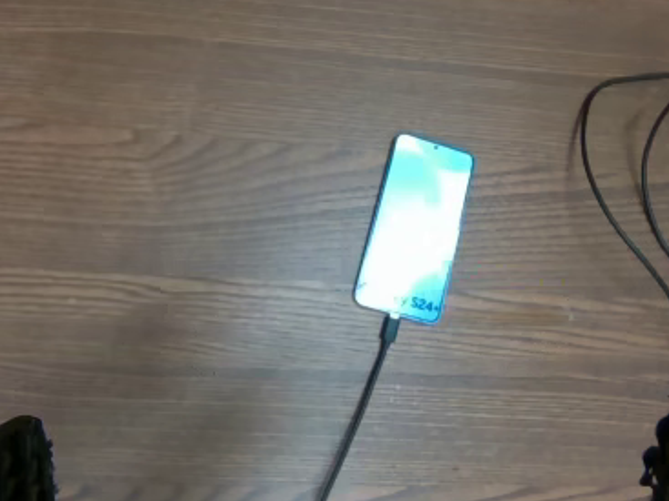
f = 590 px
point (x=567, y=274) observed depth: 0.537 metres
point (x=520, y=316) depth estimate: 0.524 metres
lens-to-point (x=228, y=398) distance: 0.477 metres
Euclidean point (x=567, y=274)–point (x=228, y=398): 0.317 metres
closest to lens, point (x=15, y=283) or point (x=631, y=224): point (x=15, y=283)
3D distance between point (x=15, y=283) and point (x=276, y=321): 0.208 metres
